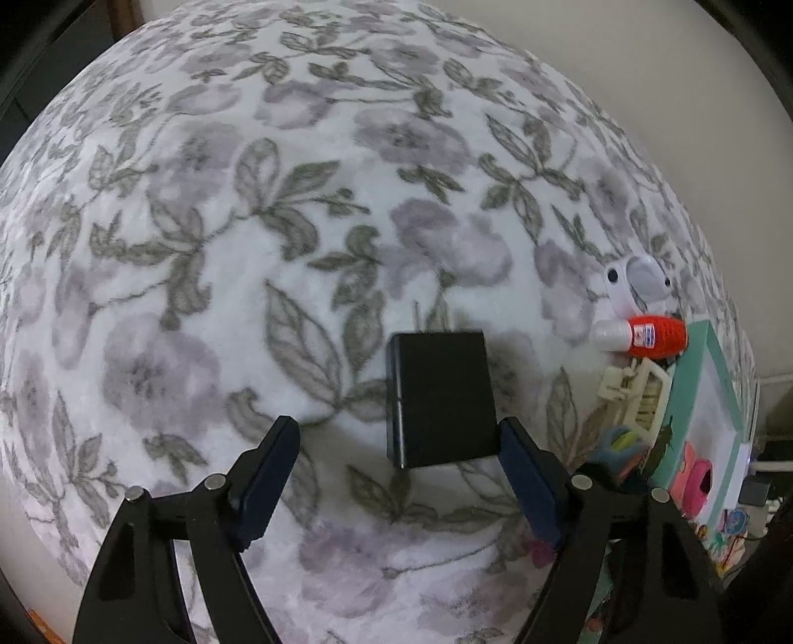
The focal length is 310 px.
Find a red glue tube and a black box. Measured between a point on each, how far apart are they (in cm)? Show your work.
Red glue tube: pixel (643, 336), depth ≈ 14.1 cm
Black box: pixel (441, 407), depth ≈ 10.8 cm
Difference across the image ≈ 13.8 cm
Depth difference = 14.1 - 10.8 = 3.3 cm
Straight-line distance = sqrt(difference across the image^2 + depth difference^2) = sqrt(13.8^2 + 3.3^2) = 14.2 cm
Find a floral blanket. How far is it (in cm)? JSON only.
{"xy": [260, 190], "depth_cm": 13.4}
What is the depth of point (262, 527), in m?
0.067
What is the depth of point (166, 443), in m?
0.108
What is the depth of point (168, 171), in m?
0.123
